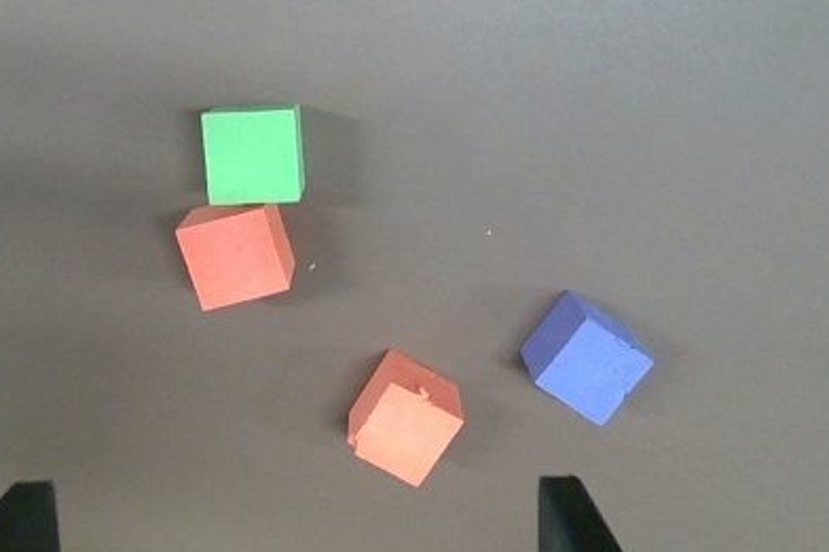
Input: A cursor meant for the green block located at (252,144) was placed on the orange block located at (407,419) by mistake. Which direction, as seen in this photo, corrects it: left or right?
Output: left
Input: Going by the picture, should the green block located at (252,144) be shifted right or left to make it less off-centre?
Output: right
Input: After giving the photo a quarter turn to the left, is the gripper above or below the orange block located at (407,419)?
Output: below
